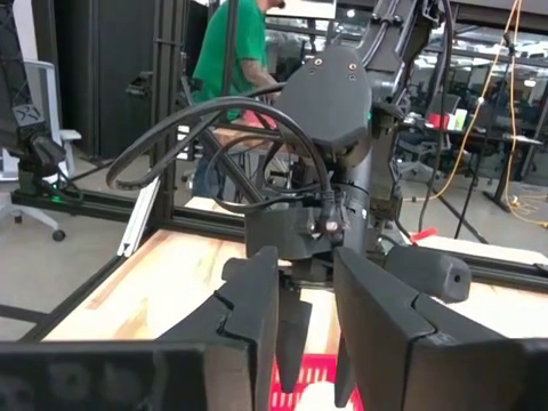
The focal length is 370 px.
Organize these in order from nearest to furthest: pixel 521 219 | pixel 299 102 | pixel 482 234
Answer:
pixel 299 102 → pixel 482 234 → pixel 521 219

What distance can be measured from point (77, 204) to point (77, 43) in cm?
290.6

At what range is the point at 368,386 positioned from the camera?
0.264 ft

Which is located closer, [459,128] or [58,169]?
[58,169]

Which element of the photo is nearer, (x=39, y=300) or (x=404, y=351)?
(x=404, y=351)

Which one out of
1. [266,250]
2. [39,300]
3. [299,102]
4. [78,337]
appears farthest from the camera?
[39,300]

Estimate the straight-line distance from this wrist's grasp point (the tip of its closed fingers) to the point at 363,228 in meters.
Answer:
0.161

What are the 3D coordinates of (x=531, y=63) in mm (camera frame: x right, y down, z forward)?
(2958, -1633, 4164)

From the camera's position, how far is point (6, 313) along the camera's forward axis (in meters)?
1.636

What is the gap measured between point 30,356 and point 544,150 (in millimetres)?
5553

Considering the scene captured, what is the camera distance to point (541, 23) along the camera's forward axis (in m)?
4.047

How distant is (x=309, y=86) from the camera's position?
0.244m

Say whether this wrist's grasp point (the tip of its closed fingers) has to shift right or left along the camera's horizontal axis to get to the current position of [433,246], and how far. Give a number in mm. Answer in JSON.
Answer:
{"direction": "right", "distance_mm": 294}

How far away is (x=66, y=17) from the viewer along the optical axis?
9.591ft

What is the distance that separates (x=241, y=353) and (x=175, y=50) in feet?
1.912

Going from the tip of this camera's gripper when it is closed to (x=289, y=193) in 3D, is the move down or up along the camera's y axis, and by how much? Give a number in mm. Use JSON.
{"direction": "up", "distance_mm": 26}

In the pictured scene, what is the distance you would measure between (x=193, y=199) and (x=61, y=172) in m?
0.251

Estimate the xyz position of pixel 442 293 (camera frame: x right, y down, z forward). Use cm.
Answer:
(11.2, 5.9, 24.5)

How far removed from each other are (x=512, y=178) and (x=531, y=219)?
108.7 centimetres

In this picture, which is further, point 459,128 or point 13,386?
point 459,128

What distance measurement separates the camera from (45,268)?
6.486ft

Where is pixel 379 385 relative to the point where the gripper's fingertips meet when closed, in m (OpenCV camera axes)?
(0.009, 0.018, -0.035)

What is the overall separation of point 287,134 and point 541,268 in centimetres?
64.4

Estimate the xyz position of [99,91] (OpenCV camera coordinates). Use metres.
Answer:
(-1.485, -0.971, 3.165)

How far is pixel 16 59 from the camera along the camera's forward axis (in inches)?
24.12

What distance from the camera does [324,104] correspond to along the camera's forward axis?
0.238m

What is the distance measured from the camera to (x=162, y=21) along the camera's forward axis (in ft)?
1.770
